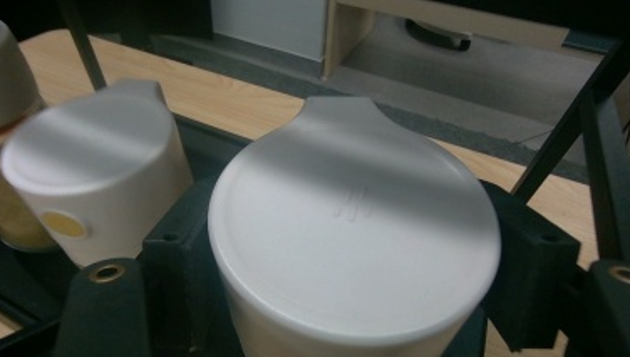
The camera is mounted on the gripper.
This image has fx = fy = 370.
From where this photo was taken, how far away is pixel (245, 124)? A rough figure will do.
40 centimetres
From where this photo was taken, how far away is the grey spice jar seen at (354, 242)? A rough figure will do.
7 centimetres
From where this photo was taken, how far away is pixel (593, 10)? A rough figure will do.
16 centimetres
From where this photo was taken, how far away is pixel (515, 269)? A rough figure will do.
7 centimetres
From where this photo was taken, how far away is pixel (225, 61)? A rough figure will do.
178 centimetres
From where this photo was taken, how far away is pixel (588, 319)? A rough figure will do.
6 centimetres
